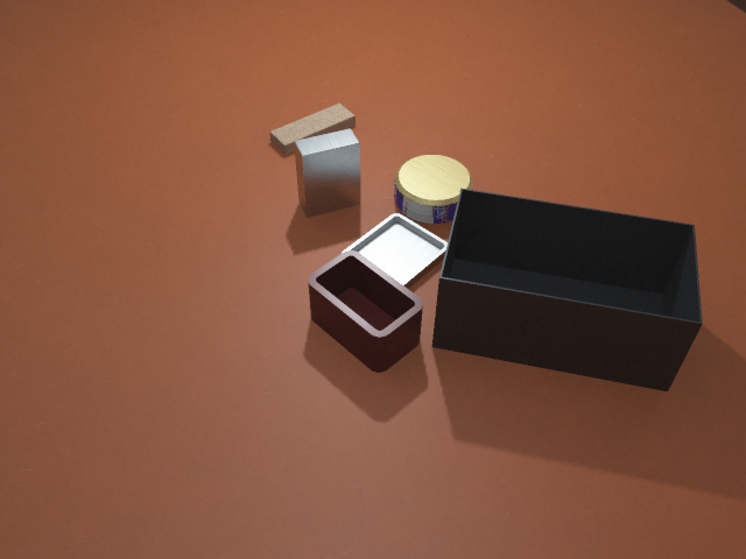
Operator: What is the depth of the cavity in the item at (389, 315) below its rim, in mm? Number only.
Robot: 45
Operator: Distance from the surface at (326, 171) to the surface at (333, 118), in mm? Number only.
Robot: 161
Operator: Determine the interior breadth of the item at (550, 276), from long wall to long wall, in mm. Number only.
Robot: 116
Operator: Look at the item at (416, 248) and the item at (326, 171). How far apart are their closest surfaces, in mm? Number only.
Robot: 44
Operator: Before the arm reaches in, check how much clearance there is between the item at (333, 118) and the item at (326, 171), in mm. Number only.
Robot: 86
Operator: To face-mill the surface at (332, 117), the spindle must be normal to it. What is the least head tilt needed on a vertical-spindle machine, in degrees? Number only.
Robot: 1
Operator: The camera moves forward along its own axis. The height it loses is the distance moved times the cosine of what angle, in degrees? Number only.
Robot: 43
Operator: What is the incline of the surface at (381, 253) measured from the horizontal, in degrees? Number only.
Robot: 0
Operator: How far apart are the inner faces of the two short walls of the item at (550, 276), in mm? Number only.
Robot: 210
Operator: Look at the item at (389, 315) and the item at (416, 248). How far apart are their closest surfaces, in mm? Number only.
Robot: 13
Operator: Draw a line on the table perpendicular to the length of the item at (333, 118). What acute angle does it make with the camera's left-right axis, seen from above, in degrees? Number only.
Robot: 53
